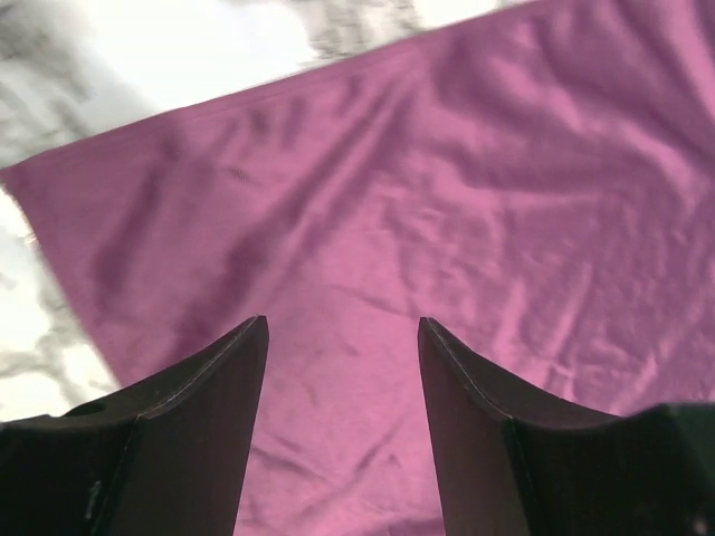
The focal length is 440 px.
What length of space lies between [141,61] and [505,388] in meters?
0.196

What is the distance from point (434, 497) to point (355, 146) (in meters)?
0.267

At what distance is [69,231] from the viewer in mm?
194

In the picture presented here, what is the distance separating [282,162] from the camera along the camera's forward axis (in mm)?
223

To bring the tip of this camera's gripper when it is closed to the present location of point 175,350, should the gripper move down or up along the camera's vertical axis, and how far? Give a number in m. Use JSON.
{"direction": "down", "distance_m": 0.021}

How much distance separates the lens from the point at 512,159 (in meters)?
0.279

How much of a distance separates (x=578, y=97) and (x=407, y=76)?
0.128 m

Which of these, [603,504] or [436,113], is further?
[436,113]

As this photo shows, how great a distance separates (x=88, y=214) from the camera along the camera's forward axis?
0.195 meters

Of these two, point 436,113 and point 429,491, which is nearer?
point 436,113

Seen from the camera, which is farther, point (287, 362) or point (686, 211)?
point (686, 211)

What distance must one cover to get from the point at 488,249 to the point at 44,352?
25.5 cm

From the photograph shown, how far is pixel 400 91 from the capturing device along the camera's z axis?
0.778ft

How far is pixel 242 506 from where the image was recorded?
26.9 centimetres

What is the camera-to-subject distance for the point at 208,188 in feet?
0.696

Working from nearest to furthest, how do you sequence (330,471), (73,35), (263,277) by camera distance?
(73,35) < (263,277) < (330,471)

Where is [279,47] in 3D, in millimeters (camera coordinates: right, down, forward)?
(-39, -108, 208)

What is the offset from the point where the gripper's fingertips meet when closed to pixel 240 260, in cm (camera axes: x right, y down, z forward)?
(-5.6, -2.5, 7.9)

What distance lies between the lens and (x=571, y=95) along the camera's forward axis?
283 mm

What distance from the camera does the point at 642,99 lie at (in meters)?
0.310

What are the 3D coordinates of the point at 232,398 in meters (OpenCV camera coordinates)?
(-0.032, 0.031, 0.109)

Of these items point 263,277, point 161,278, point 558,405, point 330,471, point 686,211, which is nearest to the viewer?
point 558,405

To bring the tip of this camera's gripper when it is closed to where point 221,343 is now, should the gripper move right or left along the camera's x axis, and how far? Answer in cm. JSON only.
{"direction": "left", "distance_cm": 3.1}

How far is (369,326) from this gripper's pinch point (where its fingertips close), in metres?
0.122

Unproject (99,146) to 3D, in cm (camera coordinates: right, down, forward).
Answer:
(-11.4, -5.5, 19.0)

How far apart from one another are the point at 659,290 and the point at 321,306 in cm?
31.0

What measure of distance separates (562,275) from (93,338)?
30.4 centimetres
